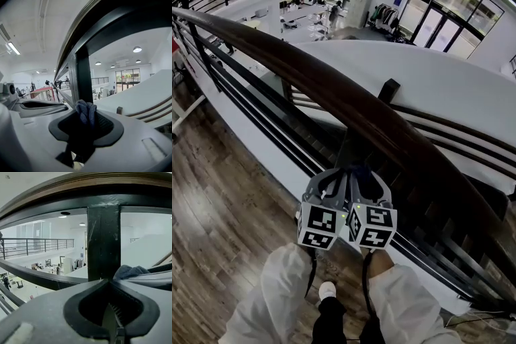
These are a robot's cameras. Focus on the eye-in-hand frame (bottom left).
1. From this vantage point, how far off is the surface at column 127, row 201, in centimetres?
Estimated at 10 cm.
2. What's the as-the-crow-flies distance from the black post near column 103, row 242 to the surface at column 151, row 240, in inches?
Roughly 67 in.
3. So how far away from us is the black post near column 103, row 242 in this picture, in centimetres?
12 cm, roughly.
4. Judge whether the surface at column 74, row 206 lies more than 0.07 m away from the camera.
Yes
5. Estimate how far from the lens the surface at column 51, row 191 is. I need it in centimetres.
The surface at column 51, row 191 sits about 12 cm away.
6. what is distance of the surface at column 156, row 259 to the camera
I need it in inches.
48 in or so.
